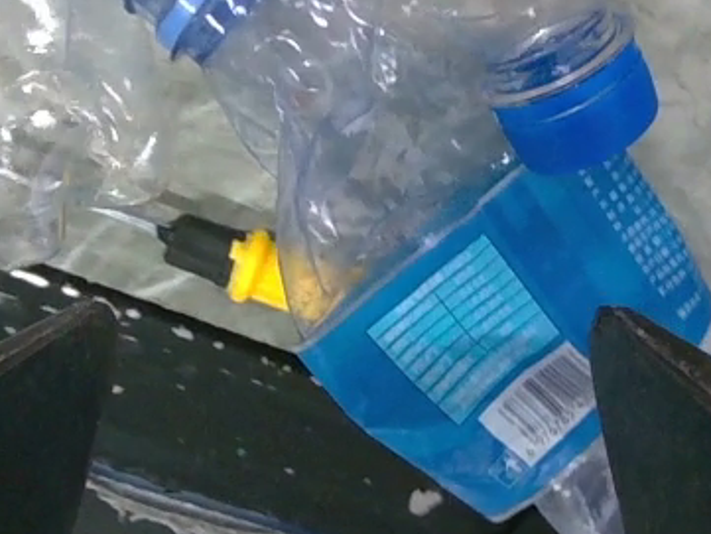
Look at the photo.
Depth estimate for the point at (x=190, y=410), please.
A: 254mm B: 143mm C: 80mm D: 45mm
A
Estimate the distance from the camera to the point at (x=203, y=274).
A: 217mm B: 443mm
A
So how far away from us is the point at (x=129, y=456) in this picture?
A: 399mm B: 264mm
B
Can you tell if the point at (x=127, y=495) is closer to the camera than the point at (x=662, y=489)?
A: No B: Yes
A
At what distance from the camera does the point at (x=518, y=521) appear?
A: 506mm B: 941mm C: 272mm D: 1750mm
C
